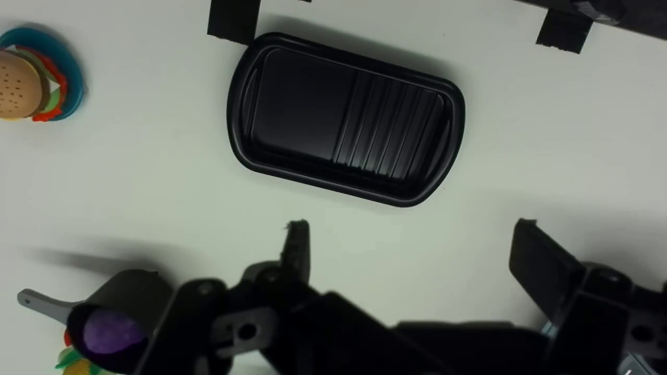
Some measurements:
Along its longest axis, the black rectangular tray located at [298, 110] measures 26 cm.
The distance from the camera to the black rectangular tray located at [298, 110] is 44 cm.
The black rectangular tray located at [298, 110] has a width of 15 cm.
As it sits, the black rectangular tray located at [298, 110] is 3 cm tall.
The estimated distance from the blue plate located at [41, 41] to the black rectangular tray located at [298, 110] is 28 cm.
